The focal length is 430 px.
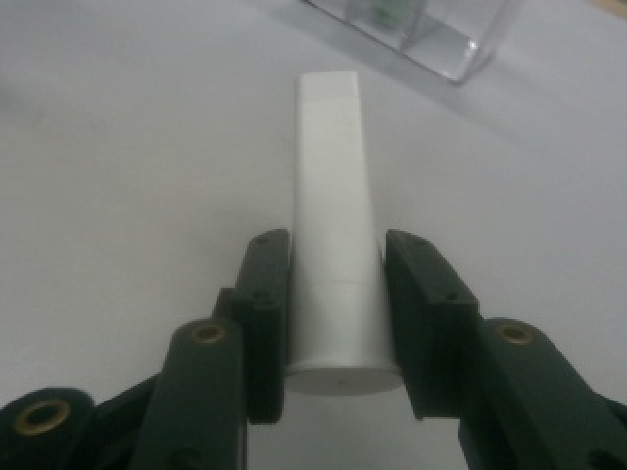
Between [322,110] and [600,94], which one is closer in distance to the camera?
[322,110]

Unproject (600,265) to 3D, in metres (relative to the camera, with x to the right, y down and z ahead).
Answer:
(0.128, 0.014, 0.193)

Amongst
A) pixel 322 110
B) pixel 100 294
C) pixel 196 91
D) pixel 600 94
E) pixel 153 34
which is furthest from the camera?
pixel 600 94

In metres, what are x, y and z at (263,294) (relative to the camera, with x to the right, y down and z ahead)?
(-0.008, 0.009, 0.066)

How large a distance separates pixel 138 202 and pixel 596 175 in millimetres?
230

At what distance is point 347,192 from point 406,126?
0.15m

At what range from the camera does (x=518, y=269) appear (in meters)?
0.18

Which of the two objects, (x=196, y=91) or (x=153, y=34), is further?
(x=153, y=34)

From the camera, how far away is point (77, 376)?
5.17 inches

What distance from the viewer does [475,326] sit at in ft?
0.21

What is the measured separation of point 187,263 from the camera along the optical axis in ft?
0.53

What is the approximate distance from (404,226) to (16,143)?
6.79 inches

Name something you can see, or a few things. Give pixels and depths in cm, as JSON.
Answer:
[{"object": "white tube", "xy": [332, 226], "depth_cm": 8.7}]

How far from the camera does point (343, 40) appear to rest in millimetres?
266

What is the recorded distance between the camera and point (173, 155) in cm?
19.0

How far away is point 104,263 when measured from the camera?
6.09 inches

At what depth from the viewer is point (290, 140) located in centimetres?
20.7

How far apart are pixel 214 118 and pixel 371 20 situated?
12.4cm
